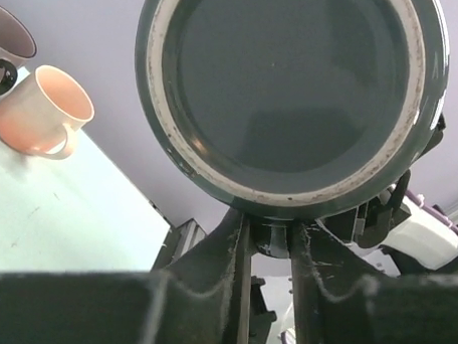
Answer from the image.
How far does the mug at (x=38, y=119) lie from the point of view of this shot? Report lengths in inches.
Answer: 18.5 in
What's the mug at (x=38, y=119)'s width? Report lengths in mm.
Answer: 116 mm
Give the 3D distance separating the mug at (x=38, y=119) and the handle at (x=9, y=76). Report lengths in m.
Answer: 0.056 m
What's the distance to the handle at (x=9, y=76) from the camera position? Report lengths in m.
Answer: 0.455 m
